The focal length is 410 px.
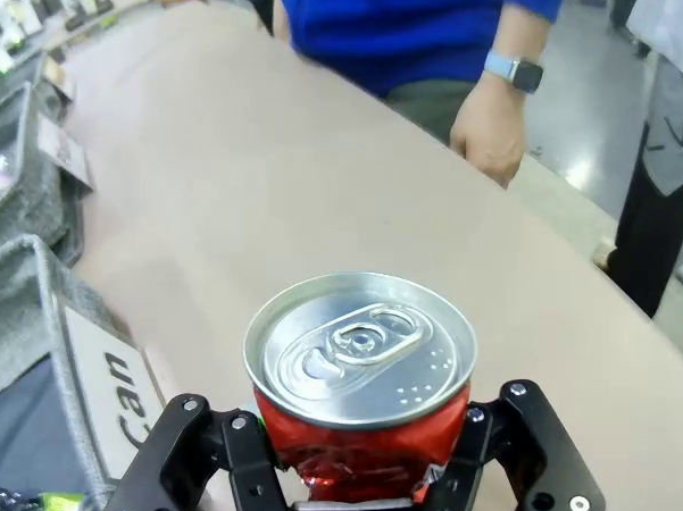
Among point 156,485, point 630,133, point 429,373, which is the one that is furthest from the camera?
point 630,133

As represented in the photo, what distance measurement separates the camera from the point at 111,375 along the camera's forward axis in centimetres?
19.8

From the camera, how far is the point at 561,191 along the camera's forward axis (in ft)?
4.76

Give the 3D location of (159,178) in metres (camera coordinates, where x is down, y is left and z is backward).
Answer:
(-0.076, 0.178, -0.374)

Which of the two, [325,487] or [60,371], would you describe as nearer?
[325,487]

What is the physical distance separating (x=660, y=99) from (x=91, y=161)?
106.6 cm

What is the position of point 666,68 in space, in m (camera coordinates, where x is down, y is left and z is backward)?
(-0.402, -0.696, -0.617)

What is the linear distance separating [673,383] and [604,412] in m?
0.06

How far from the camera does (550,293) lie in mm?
243

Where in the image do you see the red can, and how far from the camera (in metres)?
(361,377), 0.097 metres

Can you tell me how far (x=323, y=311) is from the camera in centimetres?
11.6

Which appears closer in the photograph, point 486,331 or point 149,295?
point 486,331

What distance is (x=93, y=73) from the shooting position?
638mm

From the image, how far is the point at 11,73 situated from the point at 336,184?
0.78m

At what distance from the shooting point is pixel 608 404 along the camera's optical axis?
19.3 centimetres

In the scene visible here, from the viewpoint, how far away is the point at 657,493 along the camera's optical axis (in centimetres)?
15.4

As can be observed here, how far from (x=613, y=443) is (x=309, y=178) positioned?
293mm

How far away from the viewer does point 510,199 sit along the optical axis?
11.62 inches
